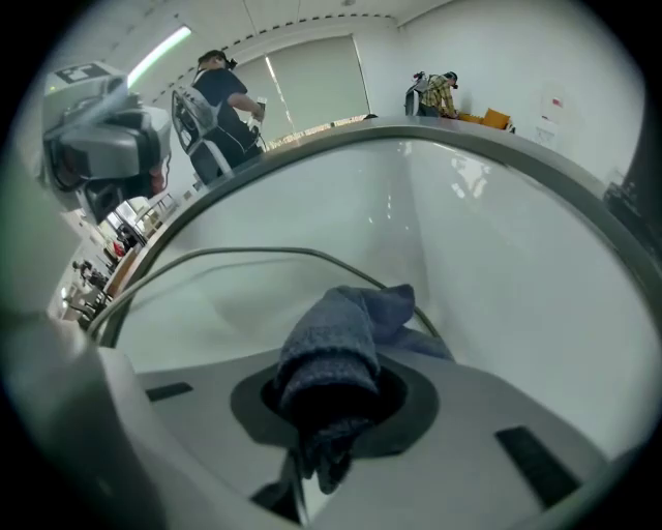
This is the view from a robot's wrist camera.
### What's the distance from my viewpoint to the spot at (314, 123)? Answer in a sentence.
The spot at (314, 123) sits about 8.5 ft away.

